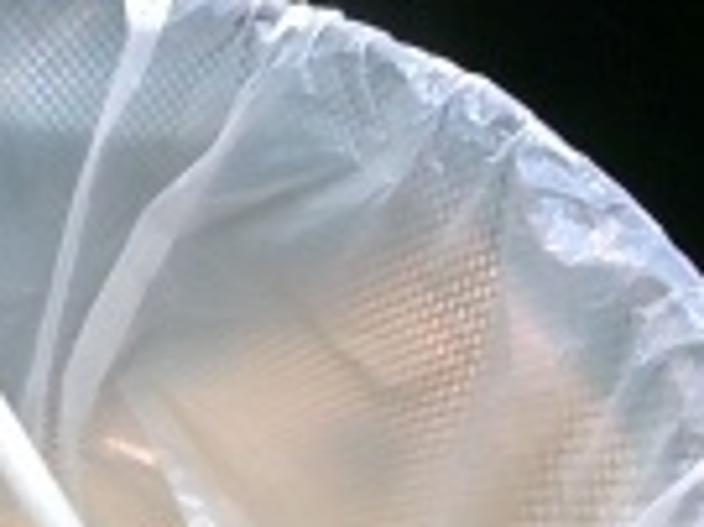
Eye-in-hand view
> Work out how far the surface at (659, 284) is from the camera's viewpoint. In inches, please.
The surface at (659, 284) sits about 8.9 in away.
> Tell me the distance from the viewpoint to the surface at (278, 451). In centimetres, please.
About 33.8 cm.
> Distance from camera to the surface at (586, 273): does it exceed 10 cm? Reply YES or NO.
YES
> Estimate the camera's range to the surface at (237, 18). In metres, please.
0.282 m, roughly.
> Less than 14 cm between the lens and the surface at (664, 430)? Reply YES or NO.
NO
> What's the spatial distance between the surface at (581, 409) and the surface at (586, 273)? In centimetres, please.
My estimate is 2.8 cm.
